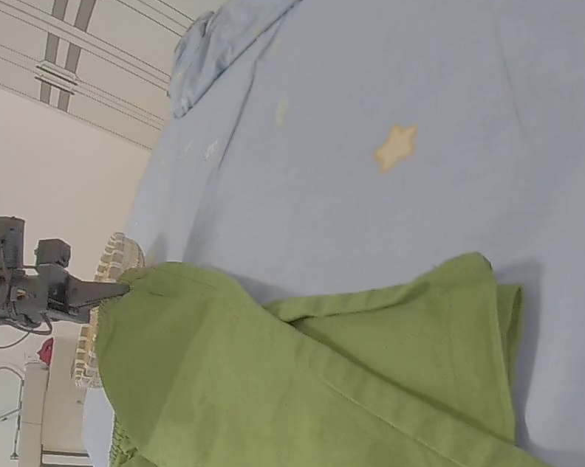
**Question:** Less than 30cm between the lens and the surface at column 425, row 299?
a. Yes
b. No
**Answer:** a

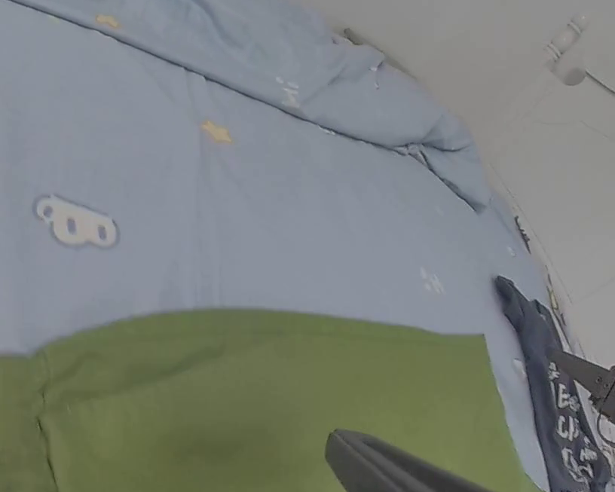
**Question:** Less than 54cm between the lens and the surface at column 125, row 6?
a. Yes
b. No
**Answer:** a

